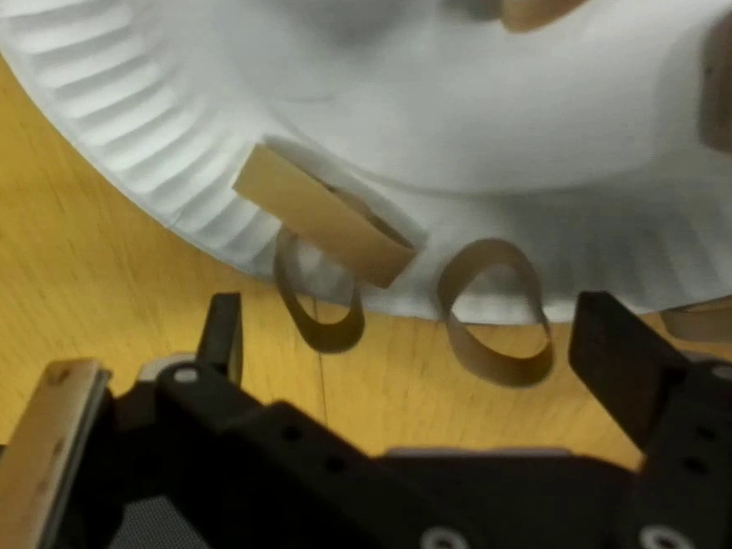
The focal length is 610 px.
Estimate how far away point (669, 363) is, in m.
0.125
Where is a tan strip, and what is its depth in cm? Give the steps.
Position in the image: (506, 371)
Opposite edges: (446, 325), (541, 304)
Apparent size = sqrt((541 - 446)^2 + (325 - 304)^2) = 97 px
Real size ≈ 2.8 cm
Depth = focal length * real size / apparent size = 610 * 2.8 / 97 = 17.6 cm
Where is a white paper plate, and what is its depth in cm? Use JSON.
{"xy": [185, 52], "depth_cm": 14.3}
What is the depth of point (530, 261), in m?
0.177
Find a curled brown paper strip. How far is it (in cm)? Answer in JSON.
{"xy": [547, 8], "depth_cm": 12.6}
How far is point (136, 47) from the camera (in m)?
0.140
